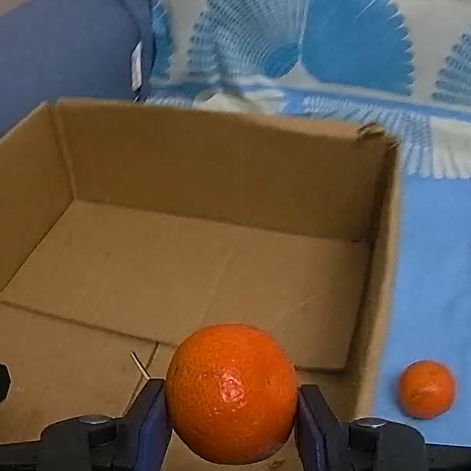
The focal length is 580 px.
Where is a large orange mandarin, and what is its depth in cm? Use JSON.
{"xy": [231, 393], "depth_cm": 12.8}
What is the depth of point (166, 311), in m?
0.415
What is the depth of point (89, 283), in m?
0.438
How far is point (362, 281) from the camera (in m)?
0.421
